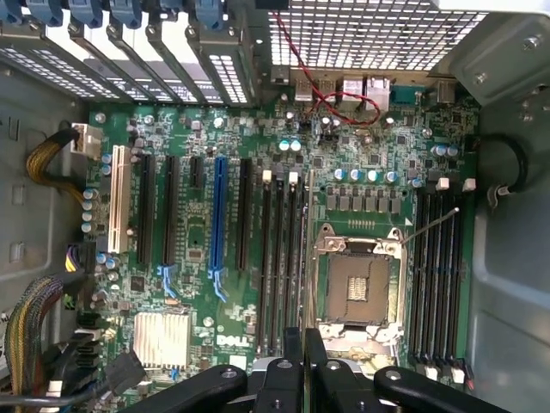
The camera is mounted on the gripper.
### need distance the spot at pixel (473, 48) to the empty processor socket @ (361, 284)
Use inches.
7.1 inches.

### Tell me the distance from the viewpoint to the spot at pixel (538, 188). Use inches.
8.3 inches.

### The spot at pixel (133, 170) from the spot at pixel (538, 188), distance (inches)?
11.5 inches.

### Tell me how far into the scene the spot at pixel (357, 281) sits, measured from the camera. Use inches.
10.9 inches.

